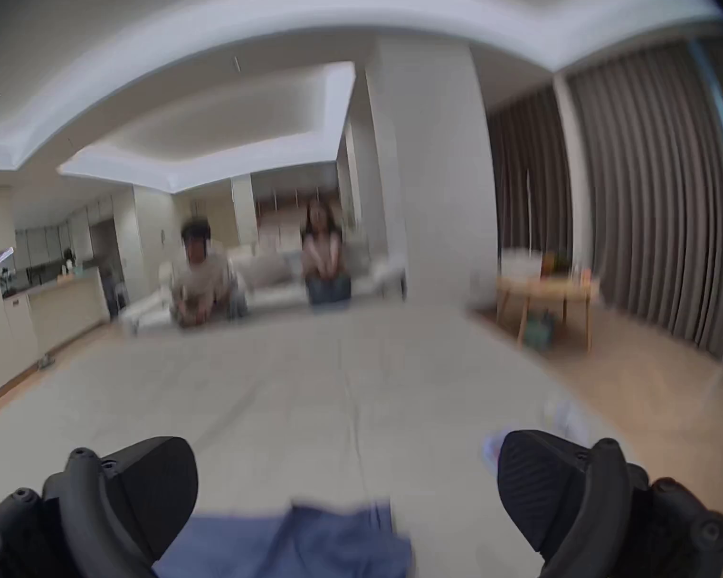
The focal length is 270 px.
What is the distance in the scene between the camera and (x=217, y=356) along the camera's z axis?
0.834 meters

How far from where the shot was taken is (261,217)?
18.437 ft

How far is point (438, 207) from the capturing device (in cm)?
193.5

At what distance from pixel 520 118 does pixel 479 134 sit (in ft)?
5.847

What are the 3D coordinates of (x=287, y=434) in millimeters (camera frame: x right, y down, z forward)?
(-142, 283, 461)

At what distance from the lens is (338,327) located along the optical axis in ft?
3.307

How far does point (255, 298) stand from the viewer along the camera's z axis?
2168mm

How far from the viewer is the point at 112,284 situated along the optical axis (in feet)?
12.993

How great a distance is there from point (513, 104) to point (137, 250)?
21.660 ft

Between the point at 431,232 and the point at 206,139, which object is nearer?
the point at 431,232

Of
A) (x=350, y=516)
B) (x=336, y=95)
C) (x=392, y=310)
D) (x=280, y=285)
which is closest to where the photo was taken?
(x=350, y=516)

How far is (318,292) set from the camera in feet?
6.555

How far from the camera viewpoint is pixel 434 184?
6.196 ft

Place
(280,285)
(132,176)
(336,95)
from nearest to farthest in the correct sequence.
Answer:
(280,285), (336,95), (132,176)

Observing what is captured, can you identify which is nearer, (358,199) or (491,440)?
(491,440)

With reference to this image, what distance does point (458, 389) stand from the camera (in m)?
0.555

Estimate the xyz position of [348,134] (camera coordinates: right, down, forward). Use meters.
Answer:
(-0.163, -2.407, 3.791)

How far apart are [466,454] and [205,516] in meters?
0.432

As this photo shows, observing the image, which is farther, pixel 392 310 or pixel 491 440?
pixel 392 310

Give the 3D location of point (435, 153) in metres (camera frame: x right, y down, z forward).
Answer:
(0.564, -1.020, 1.833)

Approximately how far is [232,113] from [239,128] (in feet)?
2.127

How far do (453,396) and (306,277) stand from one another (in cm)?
179.6

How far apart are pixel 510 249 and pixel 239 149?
5047mm
